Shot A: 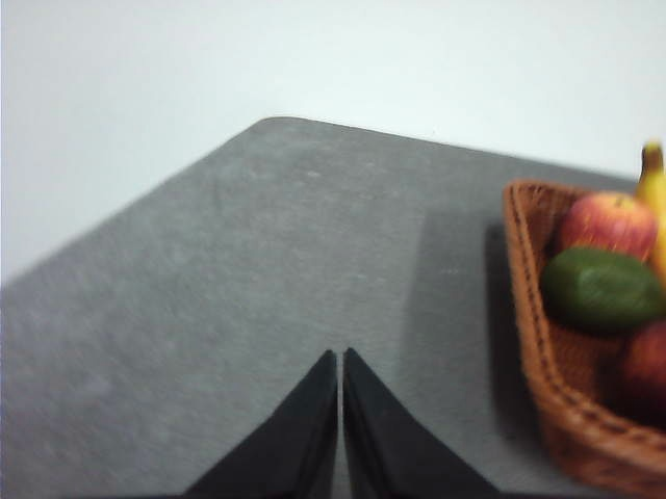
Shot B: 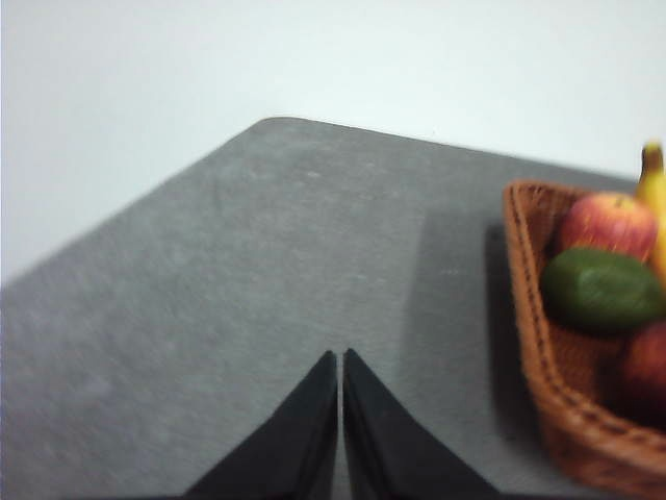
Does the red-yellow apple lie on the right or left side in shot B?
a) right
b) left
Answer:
a)
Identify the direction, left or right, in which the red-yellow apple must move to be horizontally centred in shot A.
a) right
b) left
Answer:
b)
